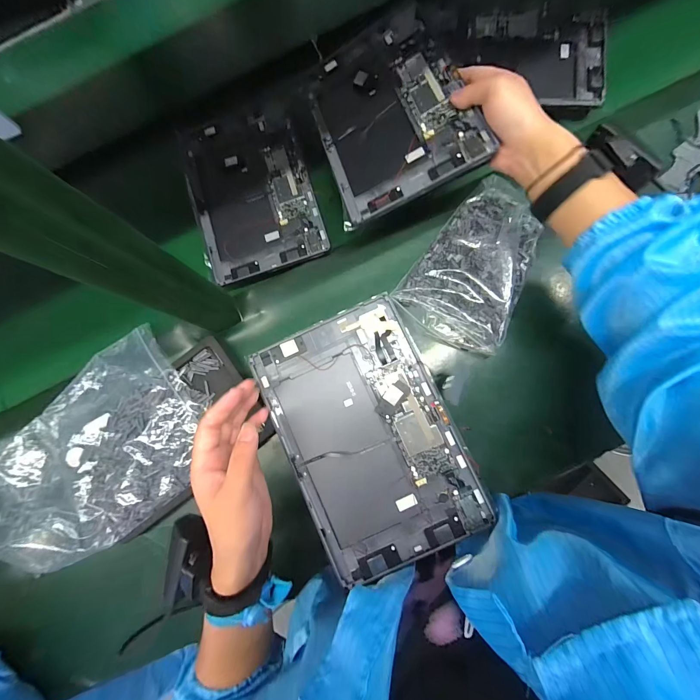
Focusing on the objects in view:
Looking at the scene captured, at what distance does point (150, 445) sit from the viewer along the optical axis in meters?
0.379

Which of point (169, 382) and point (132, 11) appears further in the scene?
point (132, 11)

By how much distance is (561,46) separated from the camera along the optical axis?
0.432m

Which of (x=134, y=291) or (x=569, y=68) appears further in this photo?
(x=569, y=68)

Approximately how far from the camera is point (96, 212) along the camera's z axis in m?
0.211

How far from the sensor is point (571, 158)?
0.278 meters

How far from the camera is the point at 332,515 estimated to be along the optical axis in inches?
12.27

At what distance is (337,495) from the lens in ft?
1.030

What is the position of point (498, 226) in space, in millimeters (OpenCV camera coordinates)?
(192, -159, 393)

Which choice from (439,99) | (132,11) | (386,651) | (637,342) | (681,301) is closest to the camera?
(386,651)

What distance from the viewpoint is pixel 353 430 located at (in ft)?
1.052

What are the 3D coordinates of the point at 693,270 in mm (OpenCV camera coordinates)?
(264, -61, 234)

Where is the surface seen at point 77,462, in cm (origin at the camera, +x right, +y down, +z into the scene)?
(-35.5, 14.7, 40.0)

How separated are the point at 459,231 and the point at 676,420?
0.956 ft

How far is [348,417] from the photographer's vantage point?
0.323 m

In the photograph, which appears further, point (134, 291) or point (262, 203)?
point (262, 203)

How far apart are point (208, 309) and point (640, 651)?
1.345ft

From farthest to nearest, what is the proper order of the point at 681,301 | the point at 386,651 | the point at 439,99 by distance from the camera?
1. the point at 439,99
2. the point at 681,301
3. the point at 386,651

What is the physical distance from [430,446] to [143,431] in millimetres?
349

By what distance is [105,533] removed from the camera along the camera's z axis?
378mm

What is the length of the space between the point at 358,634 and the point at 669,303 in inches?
13.23

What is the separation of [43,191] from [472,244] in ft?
1.317

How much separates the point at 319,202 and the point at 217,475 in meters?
0.362
